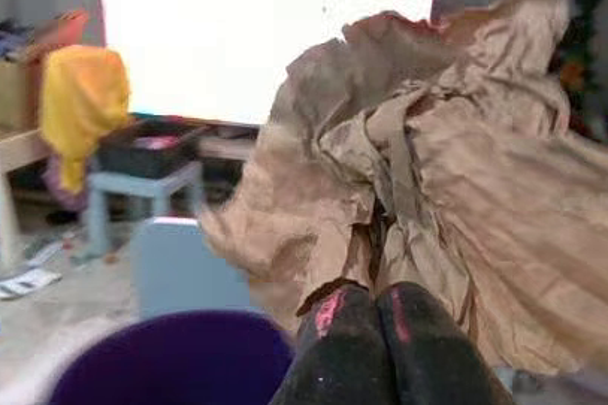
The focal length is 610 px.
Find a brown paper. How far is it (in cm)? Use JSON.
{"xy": [419, 159], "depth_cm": 13.8}
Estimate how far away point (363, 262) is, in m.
0.134
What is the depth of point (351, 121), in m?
0.151
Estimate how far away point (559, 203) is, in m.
0.120
